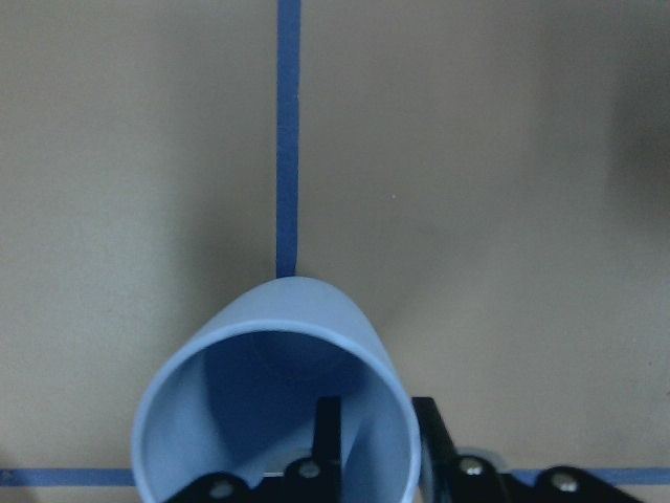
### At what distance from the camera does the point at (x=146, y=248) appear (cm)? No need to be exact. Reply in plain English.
Seen from the camera, the point at (x=146, y=248) lies at a depth of 23 cm.

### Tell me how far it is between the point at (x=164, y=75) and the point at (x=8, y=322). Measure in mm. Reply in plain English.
As the crow flies, the point at (x=164, y=75) to the point at (x=8, y=322) is 140 mm.

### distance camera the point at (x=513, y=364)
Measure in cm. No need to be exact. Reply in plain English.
From the viewpoint of this photo, the point at (x=513, y=364) is 24 cm away.

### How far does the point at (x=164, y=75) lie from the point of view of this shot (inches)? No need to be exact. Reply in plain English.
The depth of the point at (x=164, y=75) is 8 in.

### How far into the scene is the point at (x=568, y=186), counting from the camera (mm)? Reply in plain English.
Along the camera's viewing axis, the point at (x=568, y=186) is 229 mm out.

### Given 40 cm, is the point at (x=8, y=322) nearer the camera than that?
Yes

